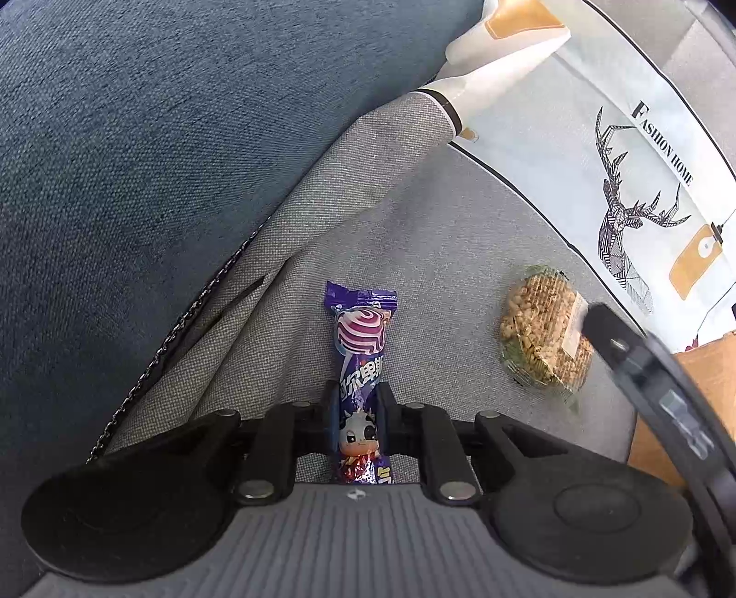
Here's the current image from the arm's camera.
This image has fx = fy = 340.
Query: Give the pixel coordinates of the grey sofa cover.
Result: (414,221)
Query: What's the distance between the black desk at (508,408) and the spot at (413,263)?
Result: not in the image
